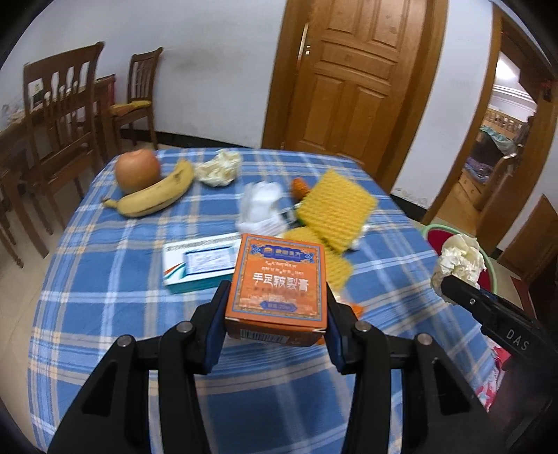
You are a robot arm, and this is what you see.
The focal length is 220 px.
- In terms of distance from the camera, does the spot at pixel <173, 378> exceed the spot at pixel <182, 112>?
A. No
B. Yes
- A
- Estimate the camera's range to the spot at pixel <310, 89>.
A. 129.3 cm
B. 69.0 cm
- A
- Say the depth of the spot at pixel <343, 75>.
A. 241.6 cm
B. 114.6 cm
- B
- Of the spot at pixel <151, 167> and the spot at pixel <133, 280>, which sits deeper in the scene?
A. the spot at pixel <151, 167>
B. the spot at pixel <133, 280>
- A
- Guess how far the spot at pixel <158, 167> is from the lens.
A. 26.8 cm
B. 14.7 cm
- A
